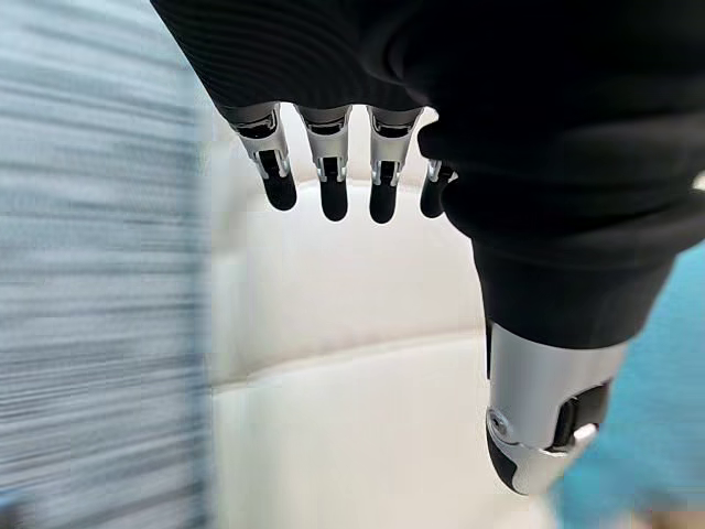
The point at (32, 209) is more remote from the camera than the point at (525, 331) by 0.408 meters.
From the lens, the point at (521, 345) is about 0.065 meters away.
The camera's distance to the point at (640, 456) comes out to 0.310 meters.
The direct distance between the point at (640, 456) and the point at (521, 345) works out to 0.361 meters.
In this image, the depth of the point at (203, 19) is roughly 0.062 meters.
